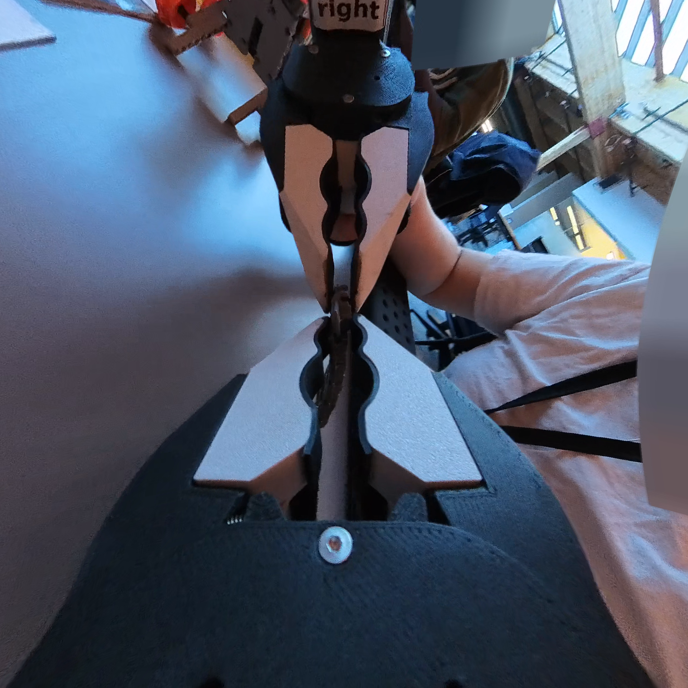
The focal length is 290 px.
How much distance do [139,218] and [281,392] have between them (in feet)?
0.501

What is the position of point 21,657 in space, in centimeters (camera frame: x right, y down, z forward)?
(-9.2, 9.0, 8.3)

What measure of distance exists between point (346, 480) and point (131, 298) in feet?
0.560

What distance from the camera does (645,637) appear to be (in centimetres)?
19.0

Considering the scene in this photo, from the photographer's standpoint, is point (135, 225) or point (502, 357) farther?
point (502, 357)

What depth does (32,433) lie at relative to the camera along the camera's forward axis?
0.101 m

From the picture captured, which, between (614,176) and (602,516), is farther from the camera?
(614,176)

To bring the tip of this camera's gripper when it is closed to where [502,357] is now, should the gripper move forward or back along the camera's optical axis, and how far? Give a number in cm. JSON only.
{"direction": "forward", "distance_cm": 20.7}

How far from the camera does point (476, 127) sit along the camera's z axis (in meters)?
0.928

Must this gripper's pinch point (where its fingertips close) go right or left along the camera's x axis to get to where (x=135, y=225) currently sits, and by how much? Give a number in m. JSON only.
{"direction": "left", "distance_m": 0.116}

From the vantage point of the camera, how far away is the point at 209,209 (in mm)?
210

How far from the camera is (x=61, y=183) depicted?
0.141 meters

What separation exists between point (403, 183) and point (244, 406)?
0.419 feet

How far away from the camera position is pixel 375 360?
0.331 ft

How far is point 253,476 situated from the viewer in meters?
0.065

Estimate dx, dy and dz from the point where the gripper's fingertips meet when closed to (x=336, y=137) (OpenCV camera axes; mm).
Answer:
(-4, -104, 12)

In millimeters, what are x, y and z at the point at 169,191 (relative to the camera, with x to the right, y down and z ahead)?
(-114, -100, 189)

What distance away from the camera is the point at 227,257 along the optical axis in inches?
8.05

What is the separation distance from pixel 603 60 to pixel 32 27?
22.705 ft

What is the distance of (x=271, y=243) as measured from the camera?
248mm

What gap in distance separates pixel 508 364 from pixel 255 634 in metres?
0.373

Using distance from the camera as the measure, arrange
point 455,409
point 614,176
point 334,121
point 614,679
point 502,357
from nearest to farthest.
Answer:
point 614,679
point 455,409
point 334,121
point 502,357
point 614,176

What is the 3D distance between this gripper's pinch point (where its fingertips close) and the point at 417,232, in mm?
243

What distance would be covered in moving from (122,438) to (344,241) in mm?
178

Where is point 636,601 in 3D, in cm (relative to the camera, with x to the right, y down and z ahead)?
(19.9, 17.6, 19.7)

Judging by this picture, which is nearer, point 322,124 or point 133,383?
point 133,383

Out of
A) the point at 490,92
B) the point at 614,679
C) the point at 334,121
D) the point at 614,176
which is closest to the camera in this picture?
the point at 614,679
